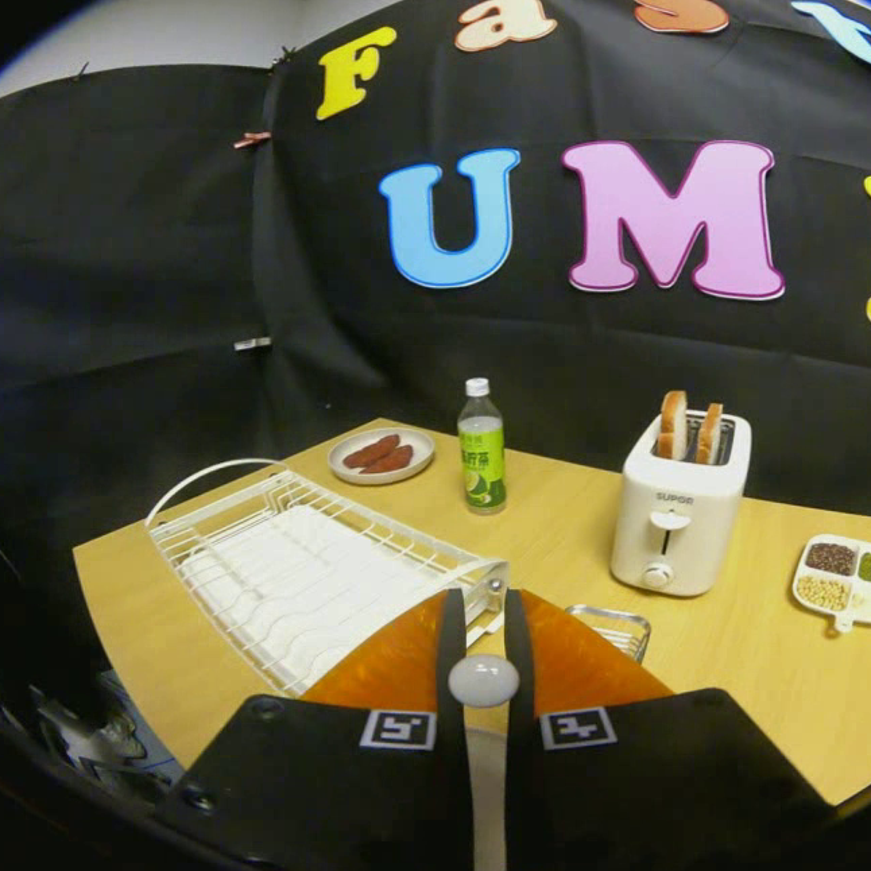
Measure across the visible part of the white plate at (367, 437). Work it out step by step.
Actual size: about 19.3 cm
Opposite edges: (330, 464), (435, 447)
Apparent size = sqrt((435 - 330)^2 + (464 - 447)^2) = 106 px
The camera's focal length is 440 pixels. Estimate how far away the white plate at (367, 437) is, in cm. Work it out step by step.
Depth = focal length * actual size / apparent size = 440 * 19.3 / 106 = 80.1 cm
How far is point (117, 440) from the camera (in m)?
0.737
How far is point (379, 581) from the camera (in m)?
0.459
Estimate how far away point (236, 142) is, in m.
0.860
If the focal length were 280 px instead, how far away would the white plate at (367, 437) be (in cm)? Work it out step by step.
Depth = focal length * actual size / apparent size = 280 * 19.3 / 106 = 51.0 cm
